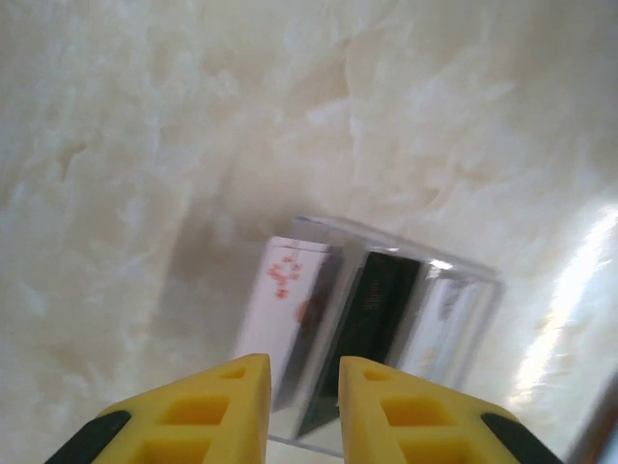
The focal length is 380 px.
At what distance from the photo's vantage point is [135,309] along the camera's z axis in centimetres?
24.0

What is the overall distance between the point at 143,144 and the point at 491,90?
0.665 feet

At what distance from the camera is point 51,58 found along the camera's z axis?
0.758 feet

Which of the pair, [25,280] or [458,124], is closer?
[458,124]

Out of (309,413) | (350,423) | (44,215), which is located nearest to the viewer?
(350,423)

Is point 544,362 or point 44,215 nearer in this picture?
point 544,362

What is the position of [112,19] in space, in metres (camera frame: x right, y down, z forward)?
(-0.114, -0.129, 0.225)

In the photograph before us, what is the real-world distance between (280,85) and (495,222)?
0.475 ft

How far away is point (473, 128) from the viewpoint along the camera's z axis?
8.22 inches

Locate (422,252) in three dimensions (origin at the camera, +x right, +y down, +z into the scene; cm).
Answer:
(6.9, 1.0, 21.7)

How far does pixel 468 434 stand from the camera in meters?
0.06

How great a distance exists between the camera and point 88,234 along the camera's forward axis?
23.9 centimetres

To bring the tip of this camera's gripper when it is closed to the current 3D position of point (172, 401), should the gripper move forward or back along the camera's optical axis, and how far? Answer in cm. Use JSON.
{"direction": "back", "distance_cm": 2.5}

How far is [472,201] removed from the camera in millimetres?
212

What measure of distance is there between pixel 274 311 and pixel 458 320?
4.10 inches

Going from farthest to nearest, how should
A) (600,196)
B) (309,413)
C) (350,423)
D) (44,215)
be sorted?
(44,215)
(600,196)
(309,413)
(350,423)

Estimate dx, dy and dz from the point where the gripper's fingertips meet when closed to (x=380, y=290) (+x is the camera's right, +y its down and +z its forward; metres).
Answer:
(0.036, -0.008, 0.084)

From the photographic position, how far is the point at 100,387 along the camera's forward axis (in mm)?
248

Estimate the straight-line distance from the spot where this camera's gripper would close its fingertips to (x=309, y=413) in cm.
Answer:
8.9

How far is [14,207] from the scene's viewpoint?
243mm

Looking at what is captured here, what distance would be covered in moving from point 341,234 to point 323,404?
92mm

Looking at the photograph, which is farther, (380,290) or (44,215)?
(44,215)

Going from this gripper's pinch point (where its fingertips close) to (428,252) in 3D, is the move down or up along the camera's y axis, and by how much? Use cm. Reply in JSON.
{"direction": "up", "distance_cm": 2.4}

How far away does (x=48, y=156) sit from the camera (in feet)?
0.78

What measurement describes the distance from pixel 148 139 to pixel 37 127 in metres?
0.07

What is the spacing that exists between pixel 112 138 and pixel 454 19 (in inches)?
8.24

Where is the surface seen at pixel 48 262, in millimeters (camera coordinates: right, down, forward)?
(-165, 18, 244)
